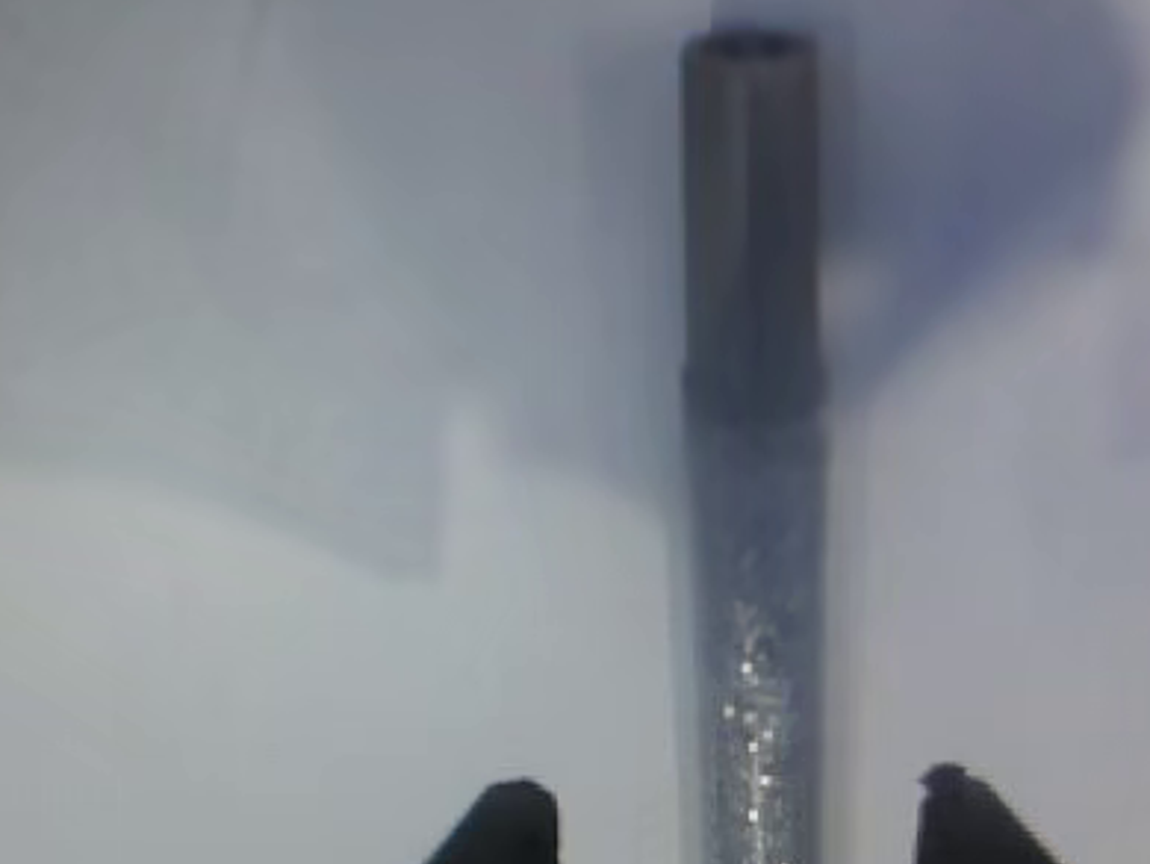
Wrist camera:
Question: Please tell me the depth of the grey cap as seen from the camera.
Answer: about 5 inches

